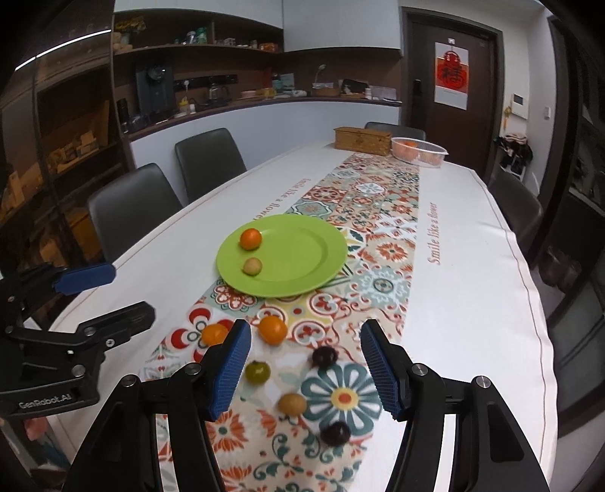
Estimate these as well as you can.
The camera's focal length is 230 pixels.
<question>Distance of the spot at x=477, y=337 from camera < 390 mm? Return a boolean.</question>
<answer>true</answer>
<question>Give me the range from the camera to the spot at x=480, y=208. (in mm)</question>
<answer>549 mm</answer>
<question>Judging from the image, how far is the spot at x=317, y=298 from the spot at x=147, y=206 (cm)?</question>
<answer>83.1 cm</answer>
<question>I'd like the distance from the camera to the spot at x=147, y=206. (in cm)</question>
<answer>76.1 cm</answer>
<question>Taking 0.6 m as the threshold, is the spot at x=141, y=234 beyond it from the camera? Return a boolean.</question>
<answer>true</answer>
